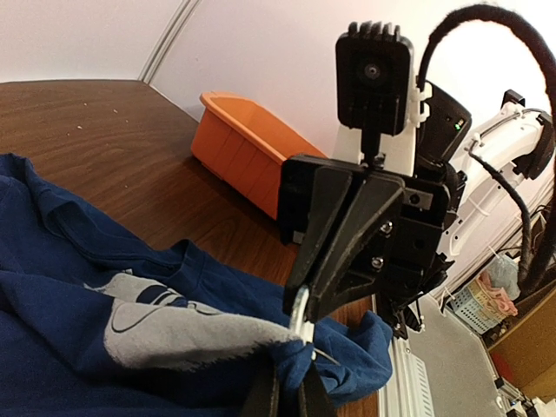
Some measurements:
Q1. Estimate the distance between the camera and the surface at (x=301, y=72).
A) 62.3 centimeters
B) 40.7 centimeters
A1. A

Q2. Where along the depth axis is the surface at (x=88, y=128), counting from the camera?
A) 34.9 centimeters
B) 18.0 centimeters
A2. A

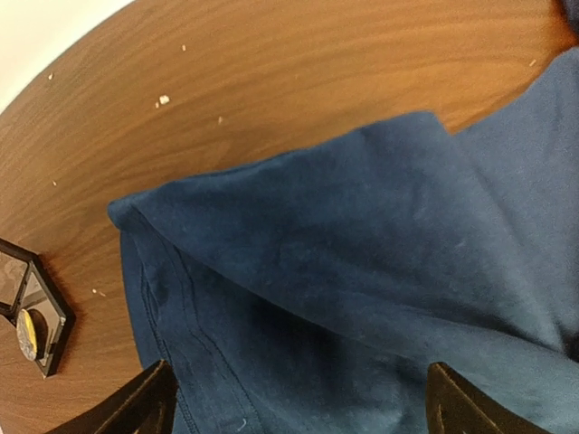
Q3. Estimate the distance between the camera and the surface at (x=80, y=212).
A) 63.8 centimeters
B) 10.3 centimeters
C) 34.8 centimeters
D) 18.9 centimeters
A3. D

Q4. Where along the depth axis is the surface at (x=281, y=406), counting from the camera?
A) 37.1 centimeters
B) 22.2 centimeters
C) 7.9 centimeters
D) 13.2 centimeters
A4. D

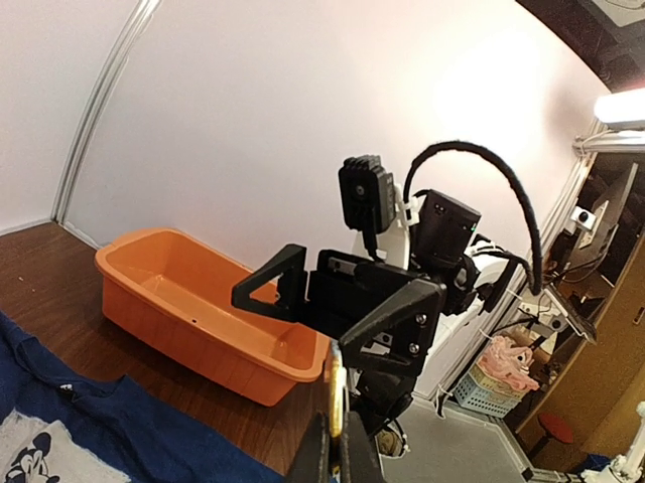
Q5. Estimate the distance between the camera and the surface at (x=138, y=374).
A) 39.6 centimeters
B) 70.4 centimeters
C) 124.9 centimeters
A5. A

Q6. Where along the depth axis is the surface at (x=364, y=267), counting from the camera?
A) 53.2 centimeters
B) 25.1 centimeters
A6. B

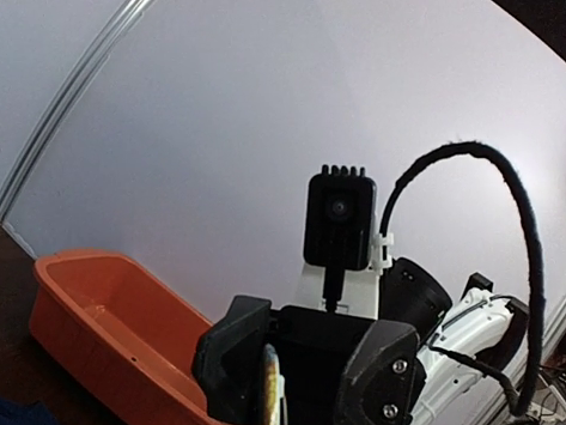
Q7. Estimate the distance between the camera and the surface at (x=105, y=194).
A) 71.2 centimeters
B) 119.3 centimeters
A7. A

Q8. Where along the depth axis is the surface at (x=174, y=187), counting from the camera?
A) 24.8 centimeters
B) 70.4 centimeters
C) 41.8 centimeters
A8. B

